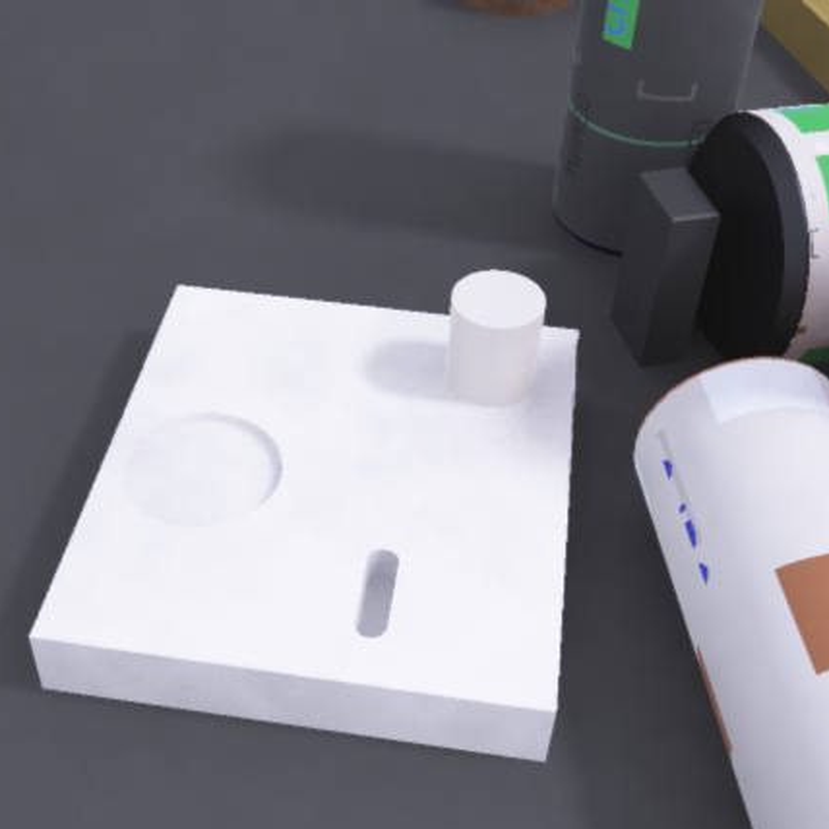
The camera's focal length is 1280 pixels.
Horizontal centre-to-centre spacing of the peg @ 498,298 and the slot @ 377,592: 83 mm
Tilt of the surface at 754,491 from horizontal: 30°
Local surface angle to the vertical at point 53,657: 0°
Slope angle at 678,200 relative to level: 0°
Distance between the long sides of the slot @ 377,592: 8 mm
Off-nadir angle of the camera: 47°
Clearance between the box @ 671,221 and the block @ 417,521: 23 mm
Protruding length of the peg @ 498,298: 27 mm
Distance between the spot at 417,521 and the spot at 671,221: 113 mm
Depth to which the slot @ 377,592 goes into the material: 9 mm
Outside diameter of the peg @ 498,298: 24 mm
